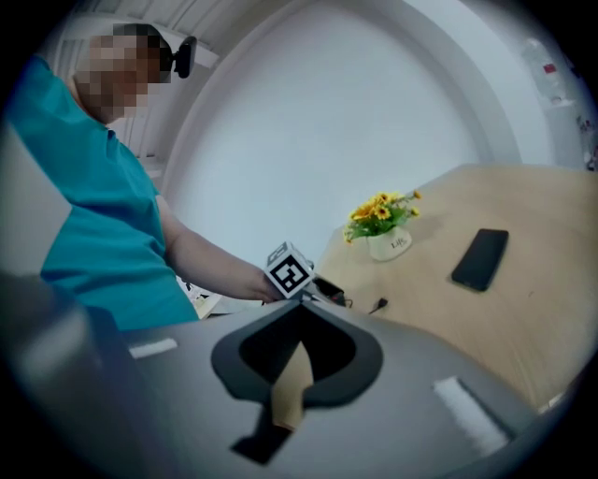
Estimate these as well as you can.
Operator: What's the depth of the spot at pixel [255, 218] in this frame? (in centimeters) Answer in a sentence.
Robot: The estimated depth of the spot at pixel [255, 218] from the camera is 126.4 centimeters.
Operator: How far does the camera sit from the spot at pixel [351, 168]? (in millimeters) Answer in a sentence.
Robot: From the lens, the spot at pixel [351, 168] is about 806 millimeters away.
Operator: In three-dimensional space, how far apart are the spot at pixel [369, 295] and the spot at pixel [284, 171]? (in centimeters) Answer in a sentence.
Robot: A straight line from the spot at pixel [369, 295] to the spot at pixel [284, 171] would be 97.0 centimeters long.
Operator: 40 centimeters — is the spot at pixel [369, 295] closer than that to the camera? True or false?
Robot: true
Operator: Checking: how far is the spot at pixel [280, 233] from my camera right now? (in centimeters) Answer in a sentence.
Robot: The range from the camera to the spot at pixel [280, 233] is 121.5 centimeters.
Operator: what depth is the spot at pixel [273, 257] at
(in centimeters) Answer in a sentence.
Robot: Along the camera's viewing axis, the spot at pixel [273, 257] is 25.6 centimeters out.
